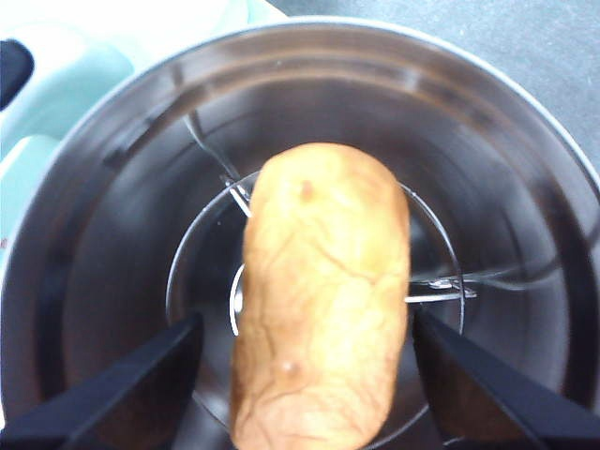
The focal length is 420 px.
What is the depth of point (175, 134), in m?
0.124
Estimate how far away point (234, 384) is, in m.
0.112
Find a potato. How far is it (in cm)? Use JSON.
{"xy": [320, 341], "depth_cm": 10.4}
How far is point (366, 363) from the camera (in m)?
0.105
